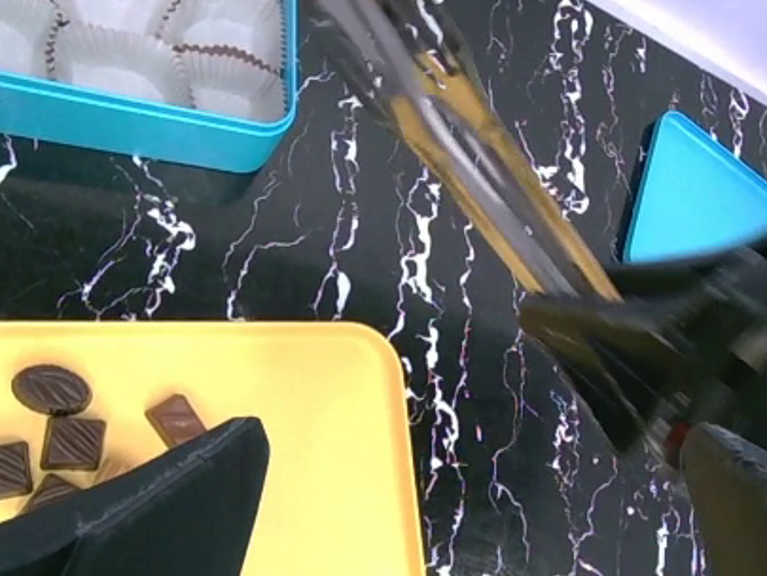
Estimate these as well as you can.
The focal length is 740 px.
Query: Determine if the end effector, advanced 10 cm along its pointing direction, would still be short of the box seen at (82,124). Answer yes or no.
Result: Yes
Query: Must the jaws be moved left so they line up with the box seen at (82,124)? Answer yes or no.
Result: Yes
